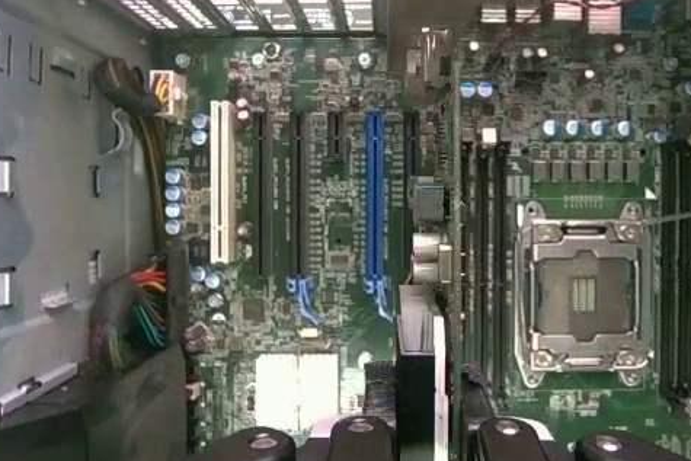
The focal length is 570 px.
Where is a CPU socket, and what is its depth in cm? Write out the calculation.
Position in the image: (581, 295)
Edge pixels: (583, 220), (583, 371)
Size in the image = 371 - 220 = 151 px
Real size ≈ 8.4 cm
Depth = focal length * real size / size in the image = 570 * 8.4 / 151 = 31.7 cm
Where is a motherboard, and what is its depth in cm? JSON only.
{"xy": [570, 162], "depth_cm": 31.6}
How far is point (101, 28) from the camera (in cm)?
25.9
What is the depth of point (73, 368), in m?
0.231
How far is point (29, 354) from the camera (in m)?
0.209
